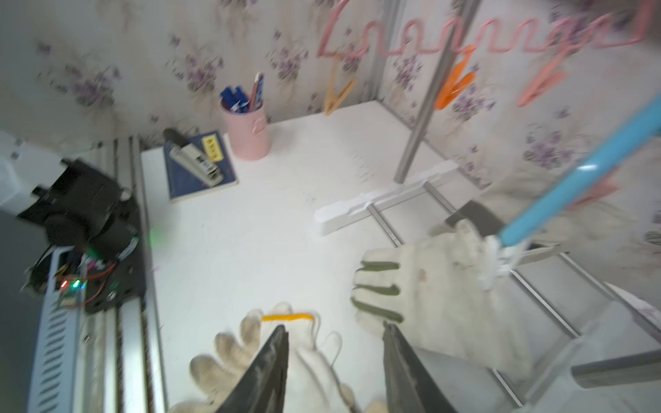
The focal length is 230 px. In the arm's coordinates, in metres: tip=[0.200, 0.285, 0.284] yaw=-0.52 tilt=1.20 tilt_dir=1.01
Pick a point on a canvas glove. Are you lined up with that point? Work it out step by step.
Canvas glove: pixel (416, 283)
Going straight down, the gripper lands at: (311, 396)
Error right in the image ≈ 0.132 m
Error up in the image ≈ 0.113 m
Image right, in the arm's axes = (cos(yaw), sin(yaw)) = (cos(-0.52), sin(-0.52)) = (0.868, -0.497)
Image up, in the arm's axes = (-sin(yaw), cos(yaw)) = (0.497, 0.868)
Move = error right * image right + error up * image up = 0.132 * (0.868, -0.497) + 0.113 * (0.497, 0.868) = (0.171, 0.032) m
New position = tip + move = (0.200, 0.285) + (0.171, 0.032) = (0.371, 0.317) m
Length of the move = sqrt(0.171^2 + 0.032^2) = 0.174 m
Lined up (within 0.02 m)? 0.174 >= 0.02, so no
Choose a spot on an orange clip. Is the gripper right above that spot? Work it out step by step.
Orange clip: pixel (453, 88)
Going straight down, the gripper lands at: (311, 396)
Error right in the image ≈ 0.174 m
Error up in the image ≈ 0.318 m
Image right, in the arm's axes = (cos(yaw), sin(yaw)) = (cos(-0.52), sin(-0.52)) = (0.868, -0.497)
Image up, in the arm's axes = (-sin(yaw), cos(yaw)) = (0.497, 0.868)
Move = error right * image right + error up * image up = 0.174 * (0.868, -0.497) + 0.318 * (0.497, 0.868) = (0.309, 0.190) m
New position = tip + move = (0.200, 0.285) + (0.309, 0.190) = (0.509, 0.475) m
Length of the move = sqrt(0.309^2 + 0.190^2) = 0.363 m
Lined up (within 0.02 m)? 0.363 >= 0.02, so no
